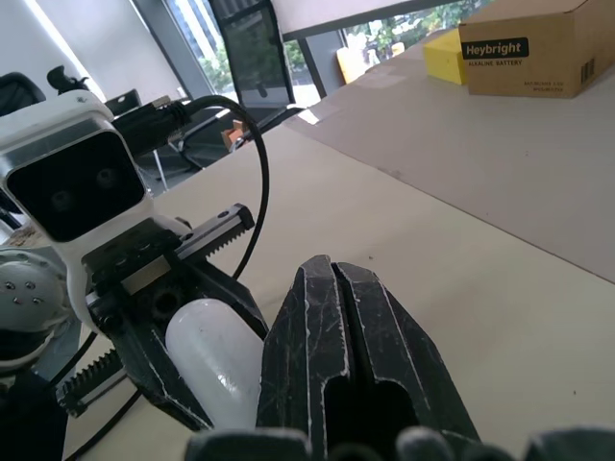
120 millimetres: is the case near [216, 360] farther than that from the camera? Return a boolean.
False

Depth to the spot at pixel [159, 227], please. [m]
0.153 metres.

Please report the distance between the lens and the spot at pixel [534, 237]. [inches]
10.9 inches.

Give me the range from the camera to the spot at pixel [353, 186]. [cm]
43.0 centimetres.

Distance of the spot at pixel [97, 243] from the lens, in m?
0.144 metres.

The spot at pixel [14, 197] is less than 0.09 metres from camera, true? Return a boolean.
False

